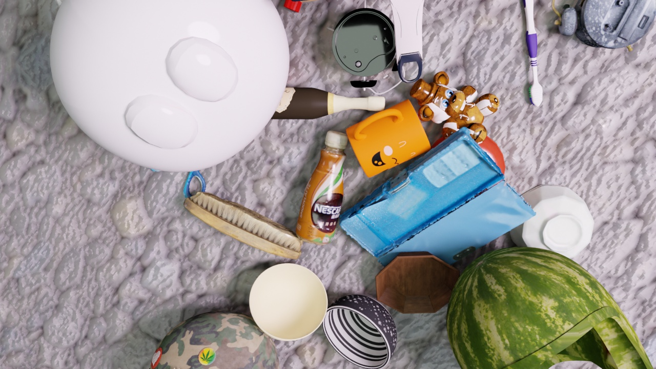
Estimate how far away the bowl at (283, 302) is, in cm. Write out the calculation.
Opposite edges: (248, 302), (327, 302)
Actual size across the view ~ 12.3 cm
Size in pixels = 327 - 248 = 79 px
Focal length ~ 470 px
Distance = focal length * actual size / size in pixels = 470 * 12.3 / 79 = 73.2 cm
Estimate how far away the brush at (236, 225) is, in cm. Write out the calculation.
Opposite edges: (185, 199), (301, 253)
Actual size across the view ~ 19.6 cm
Size in pixels = sqrt((301 - 185)**2 + (253 - 199)**2) = 128 px
Distance = focal length * actual size / size in pixels = 470 * 19.6 / 128 = 72.0 cm
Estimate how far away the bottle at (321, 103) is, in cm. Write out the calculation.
Opposite edges: (279, 103), (385, 103)
Actual size across the view ~ 15.1 cm
Size in pixels = 385 - 279 = 106 px
Distance = focal length * actual size / size in pixels = 470 * 15.1 / 106 = 67.0 cm
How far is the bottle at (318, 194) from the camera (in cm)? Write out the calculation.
Opposite edges: (339, 132), (312, 243)
Actual size across the view ~ 17.0 cm
Size in pixels = sqrt((339 - 312)**2 + (243 - 132)**2) = 114 px
Distance = focal length * actual size / size in pixels = 470 * 17.0 / 114 = 70.1 cm
